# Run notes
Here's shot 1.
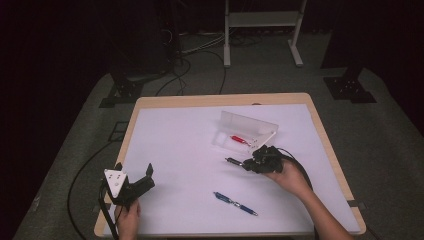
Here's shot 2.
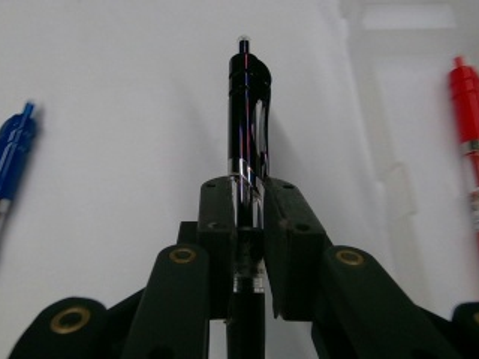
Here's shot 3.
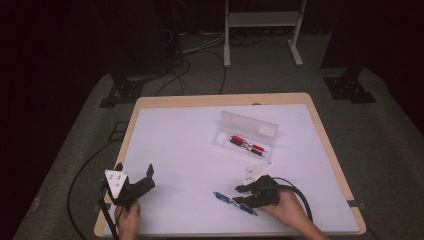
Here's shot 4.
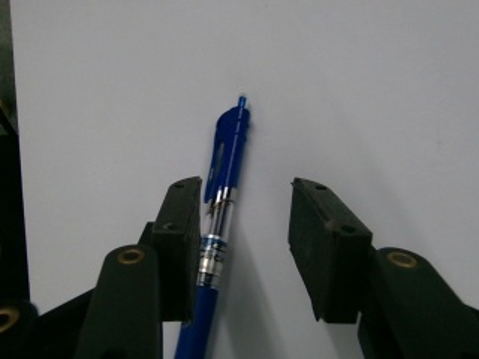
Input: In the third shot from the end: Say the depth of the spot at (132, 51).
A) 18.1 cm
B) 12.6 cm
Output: A
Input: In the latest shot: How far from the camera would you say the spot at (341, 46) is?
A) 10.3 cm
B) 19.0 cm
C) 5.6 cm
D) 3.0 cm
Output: B
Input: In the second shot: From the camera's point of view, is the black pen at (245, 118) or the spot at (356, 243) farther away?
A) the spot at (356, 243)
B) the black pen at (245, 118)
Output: A
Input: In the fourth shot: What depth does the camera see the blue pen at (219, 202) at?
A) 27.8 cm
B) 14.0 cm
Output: B
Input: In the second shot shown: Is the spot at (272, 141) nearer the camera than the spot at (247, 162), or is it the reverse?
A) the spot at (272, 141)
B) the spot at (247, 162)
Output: B
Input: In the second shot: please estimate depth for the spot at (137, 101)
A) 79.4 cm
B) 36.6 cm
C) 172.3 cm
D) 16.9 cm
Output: D
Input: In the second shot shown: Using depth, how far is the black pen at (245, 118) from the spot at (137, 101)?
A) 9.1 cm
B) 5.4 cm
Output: A
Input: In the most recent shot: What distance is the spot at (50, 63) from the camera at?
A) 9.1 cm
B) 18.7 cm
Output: B
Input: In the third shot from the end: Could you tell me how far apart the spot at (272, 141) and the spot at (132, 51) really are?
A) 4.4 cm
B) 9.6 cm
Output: B
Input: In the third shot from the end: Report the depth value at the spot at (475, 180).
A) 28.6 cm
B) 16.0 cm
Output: B
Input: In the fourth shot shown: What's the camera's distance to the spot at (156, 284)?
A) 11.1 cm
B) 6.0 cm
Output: B
